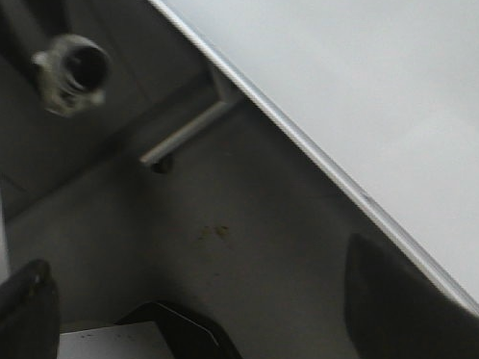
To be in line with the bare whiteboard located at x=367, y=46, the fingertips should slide 13.5 centimetres to the right.
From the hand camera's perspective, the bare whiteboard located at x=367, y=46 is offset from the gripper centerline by 2.2 centimetres up.
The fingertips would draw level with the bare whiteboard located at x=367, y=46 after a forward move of 29.8 centimetres.
